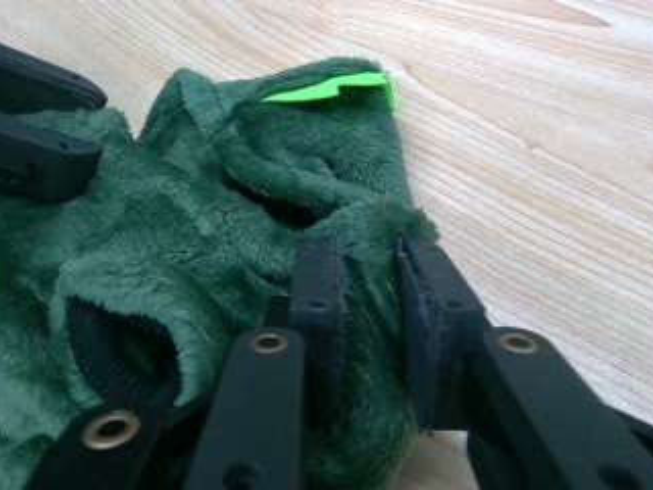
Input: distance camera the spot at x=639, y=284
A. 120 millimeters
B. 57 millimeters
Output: A
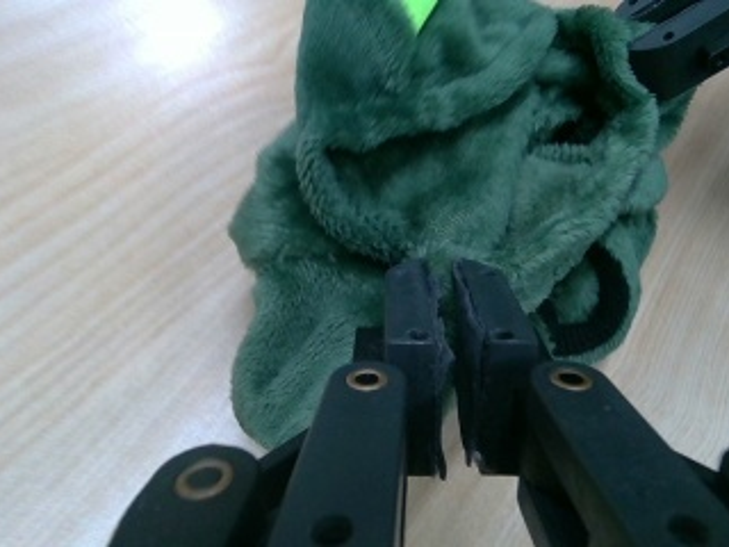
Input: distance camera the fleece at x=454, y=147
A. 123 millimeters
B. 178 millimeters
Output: A
